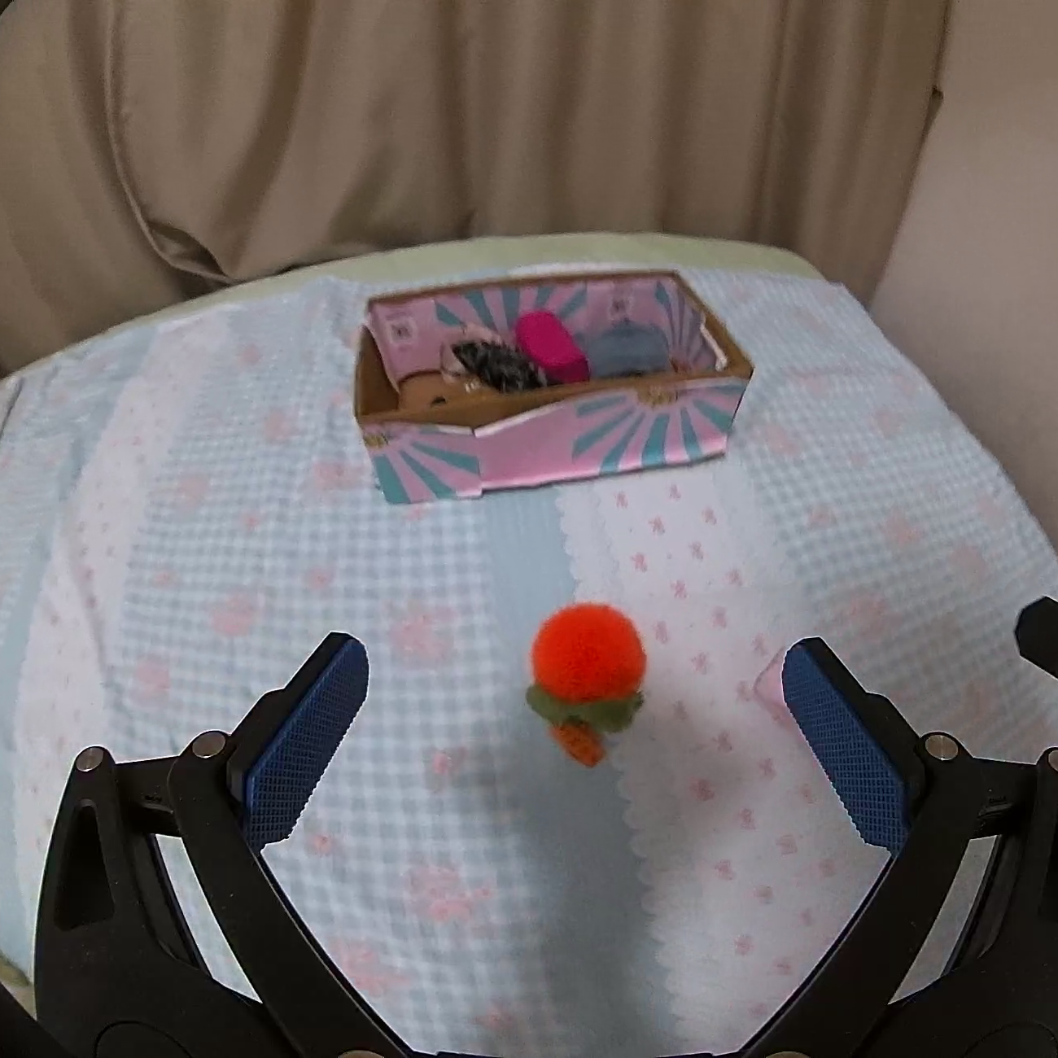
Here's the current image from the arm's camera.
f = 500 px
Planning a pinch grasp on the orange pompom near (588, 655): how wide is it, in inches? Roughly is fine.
3in
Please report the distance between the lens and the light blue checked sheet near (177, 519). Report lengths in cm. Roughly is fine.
35cm
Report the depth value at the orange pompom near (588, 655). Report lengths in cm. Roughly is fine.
29cm
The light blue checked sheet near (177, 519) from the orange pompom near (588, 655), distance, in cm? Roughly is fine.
38cm
